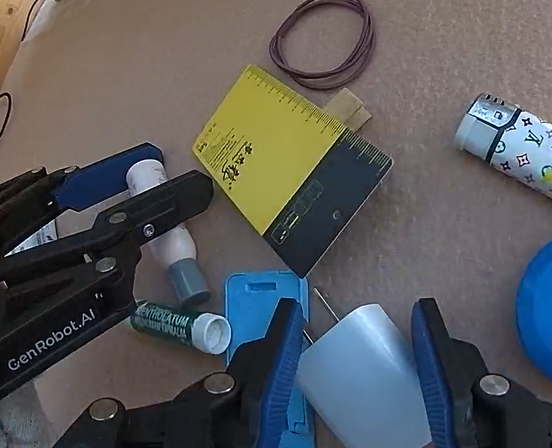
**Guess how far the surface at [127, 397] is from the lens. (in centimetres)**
19.0 cm

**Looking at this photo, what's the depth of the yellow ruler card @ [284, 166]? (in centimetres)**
14.4 cm

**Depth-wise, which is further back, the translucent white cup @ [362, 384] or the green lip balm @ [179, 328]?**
the green lip balm

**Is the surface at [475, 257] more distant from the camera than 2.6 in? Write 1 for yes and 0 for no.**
1

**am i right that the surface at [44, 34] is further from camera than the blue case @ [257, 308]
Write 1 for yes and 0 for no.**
1

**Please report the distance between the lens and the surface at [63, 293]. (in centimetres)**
10.3 cm

